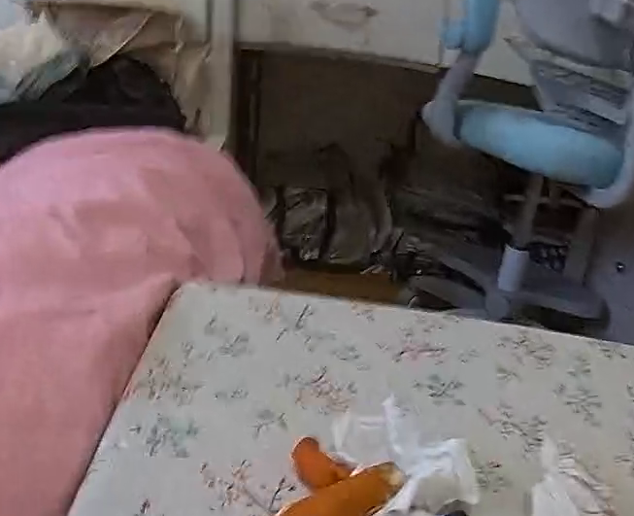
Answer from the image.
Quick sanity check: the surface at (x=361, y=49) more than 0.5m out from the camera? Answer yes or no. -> yes
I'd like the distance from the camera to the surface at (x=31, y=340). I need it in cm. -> Maybe 36.1cm.
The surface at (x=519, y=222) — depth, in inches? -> Roughly 45.2in.
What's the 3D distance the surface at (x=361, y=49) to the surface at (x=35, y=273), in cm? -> It's about 93.2cm.
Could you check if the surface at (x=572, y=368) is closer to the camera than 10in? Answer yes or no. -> no
